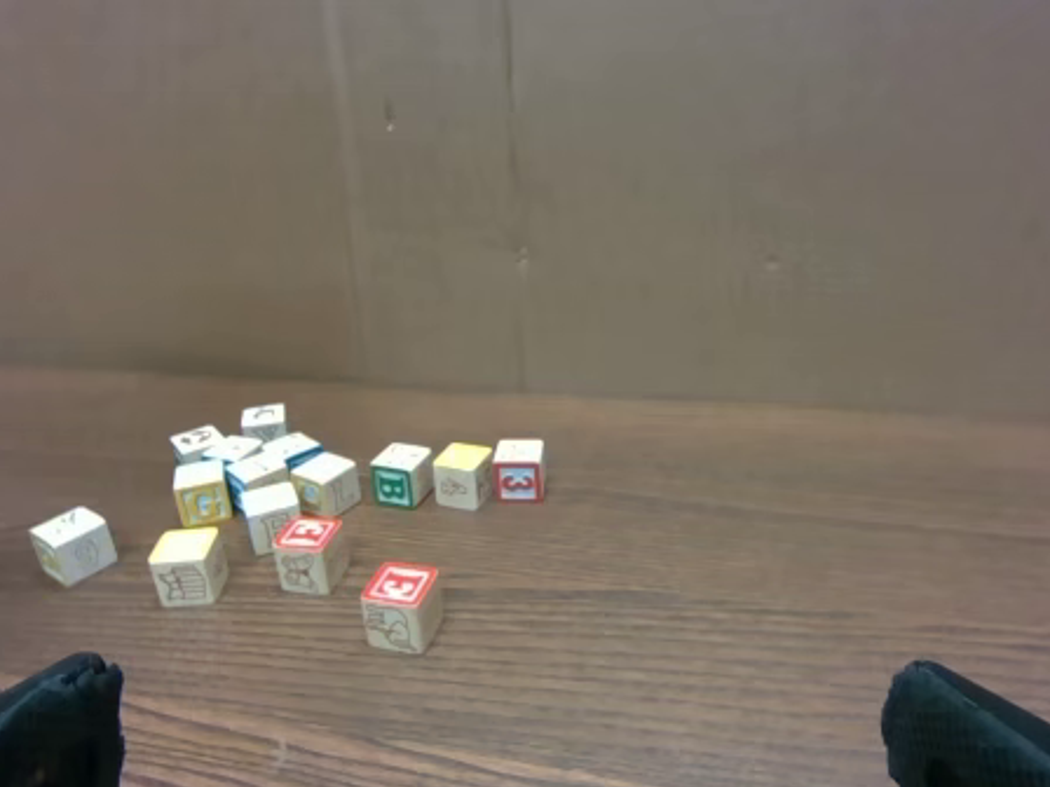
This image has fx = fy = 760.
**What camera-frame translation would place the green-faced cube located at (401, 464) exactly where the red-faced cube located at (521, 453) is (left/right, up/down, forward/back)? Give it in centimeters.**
Right by 7.6 cm, then up by 0.7 cm, then forward by 0.4 cm

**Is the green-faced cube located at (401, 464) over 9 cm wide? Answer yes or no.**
No

